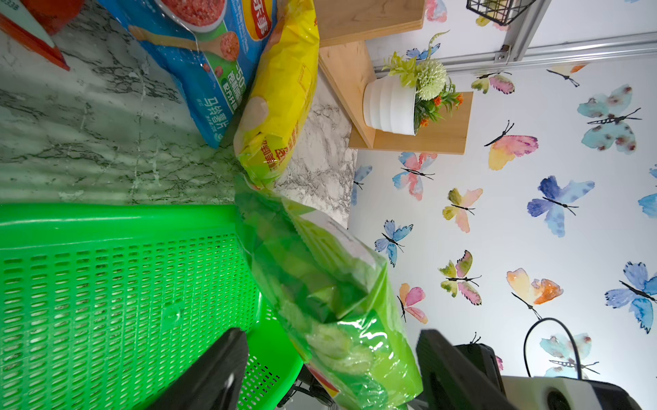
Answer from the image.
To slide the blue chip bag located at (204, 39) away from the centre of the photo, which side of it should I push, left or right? Right
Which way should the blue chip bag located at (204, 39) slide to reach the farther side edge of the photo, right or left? Right
